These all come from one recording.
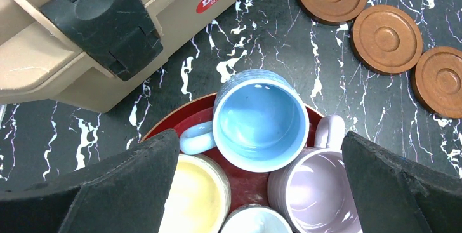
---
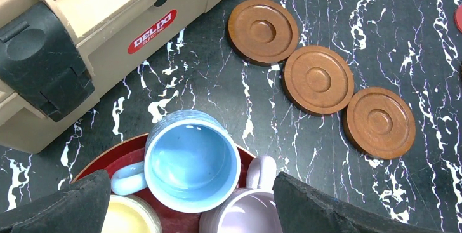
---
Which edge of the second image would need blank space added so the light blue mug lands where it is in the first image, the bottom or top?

Bottom

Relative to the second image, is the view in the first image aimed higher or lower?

Lower

